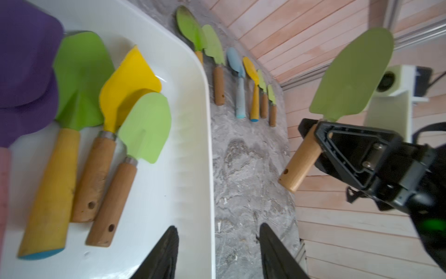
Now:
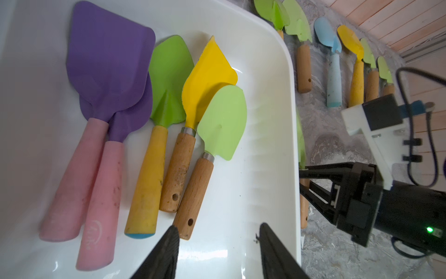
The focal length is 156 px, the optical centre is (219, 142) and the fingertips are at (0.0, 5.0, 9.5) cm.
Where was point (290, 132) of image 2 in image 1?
[206, 137]
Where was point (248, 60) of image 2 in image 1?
[171, 71]
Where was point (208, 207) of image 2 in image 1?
[132, 210]
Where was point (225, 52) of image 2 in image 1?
[149, 61]
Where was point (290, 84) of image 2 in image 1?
[206, 96]
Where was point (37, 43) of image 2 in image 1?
out of view
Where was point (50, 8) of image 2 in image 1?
out of view
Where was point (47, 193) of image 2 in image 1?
out of view
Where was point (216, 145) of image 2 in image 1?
[140, 149]
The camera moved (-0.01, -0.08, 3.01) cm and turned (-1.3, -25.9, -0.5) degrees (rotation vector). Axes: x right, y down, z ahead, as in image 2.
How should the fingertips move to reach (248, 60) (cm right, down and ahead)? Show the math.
Same point in image 1: (171, 71)
Lens distortion: small
Corrected for the turn = (171, 71) rotated by (1.3, 25.9, 0.5) degrees = (244, 69)
Disparity in y = 69 - 60 = 9 px, too small to triangulate
Estimated depth ≈ 21.6 cm
Right of the camera ≈ 4.1 cm
Down from the camera ≈ -10.7 cm
From the fingertips = (right, down, depth) - fingertips = (4.1, -10.7, 21.6) - (0.0, 5.0, 9.5) = (4.1, -15.7, 12.1) cm
Would closing now pinch that exact spot? no
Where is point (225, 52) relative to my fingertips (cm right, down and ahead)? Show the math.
Same point in image 1: (149, 61)
Lens distortion: small
Corrected for the turn = (149, 61) rotated by (1.3, 25.9, 0.5) degrees = (224, 63)
Disparity in y = 63 - 52 = 11 px
Pixels from centre = 63 - 142 = -79 px
Depth = (focal length × move down - pixels from centre × move ahead) / disparity = (156 × (-0.08) - (-79) × 3.01) / 11 = (-12.48 - (-237.79)) / 11 = 225.31 / 11 = 20.5 cm
Right of the camera ≈ 0.9 cm
Down from the camera ≈ -11.1 cm
From the fingertips = (right, down, depth) - fingertips = (0.9, -11.1, 20.5) - (0.0, 5.0, 9.5) = (0.9, -16.1, 11.0) cm
Would closing now pinch that exact spot? no
